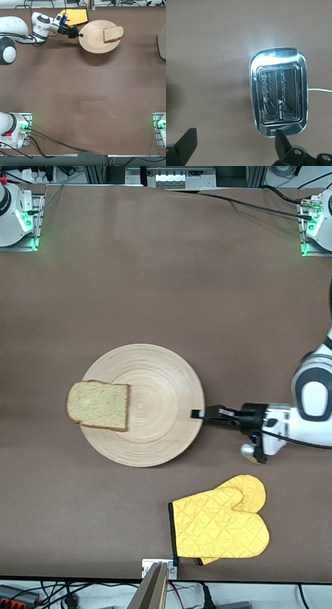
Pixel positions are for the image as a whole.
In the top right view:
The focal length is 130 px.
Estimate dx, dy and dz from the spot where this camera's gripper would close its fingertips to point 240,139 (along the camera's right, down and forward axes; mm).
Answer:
(-22, 185, 414)

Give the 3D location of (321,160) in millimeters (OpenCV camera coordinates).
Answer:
(52, 56, 96)

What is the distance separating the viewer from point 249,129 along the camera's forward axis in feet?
1.874

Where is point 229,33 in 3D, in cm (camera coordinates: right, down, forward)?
(-7.5, -19.0, 51.7)

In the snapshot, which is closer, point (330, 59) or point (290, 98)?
point (290, 98)

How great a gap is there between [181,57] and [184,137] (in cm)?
47.6

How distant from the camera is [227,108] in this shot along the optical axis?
557mm

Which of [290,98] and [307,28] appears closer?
[290,98]

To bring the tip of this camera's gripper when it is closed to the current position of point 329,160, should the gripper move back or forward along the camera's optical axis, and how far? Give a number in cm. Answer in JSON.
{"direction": "back", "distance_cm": 6.9}

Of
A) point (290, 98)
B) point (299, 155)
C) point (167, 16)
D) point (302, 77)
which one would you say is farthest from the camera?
point (167, 16)

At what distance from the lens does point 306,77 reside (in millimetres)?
359

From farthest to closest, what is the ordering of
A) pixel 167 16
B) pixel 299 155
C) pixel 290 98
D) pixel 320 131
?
pixel 320 131 → pixel 167 16 → pixel 290 98 → pixel 299 155

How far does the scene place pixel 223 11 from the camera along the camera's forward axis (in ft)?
1.658

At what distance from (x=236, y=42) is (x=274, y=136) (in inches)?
14.21

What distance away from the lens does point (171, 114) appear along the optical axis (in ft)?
1.823

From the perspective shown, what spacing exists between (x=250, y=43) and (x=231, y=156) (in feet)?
1.616

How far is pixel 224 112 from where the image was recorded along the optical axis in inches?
22.01

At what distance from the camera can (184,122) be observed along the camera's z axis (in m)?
0.561

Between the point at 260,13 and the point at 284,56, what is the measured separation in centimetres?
25.9

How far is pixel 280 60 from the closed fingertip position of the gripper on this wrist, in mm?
241

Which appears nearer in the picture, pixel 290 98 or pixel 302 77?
pixel 302 77

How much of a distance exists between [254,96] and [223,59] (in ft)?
0.785

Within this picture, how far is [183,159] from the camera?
12.2 cm

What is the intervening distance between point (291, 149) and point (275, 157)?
557 millimetres

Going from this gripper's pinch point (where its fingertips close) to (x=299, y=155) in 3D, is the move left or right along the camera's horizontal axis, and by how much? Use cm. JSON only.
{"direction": "right", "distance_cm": 5.2}

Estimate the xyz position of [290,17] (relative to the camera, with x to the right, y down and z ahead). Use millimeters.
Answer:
(159, -249, 512)

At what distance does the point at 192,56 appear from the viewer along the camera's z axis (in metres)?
0.526
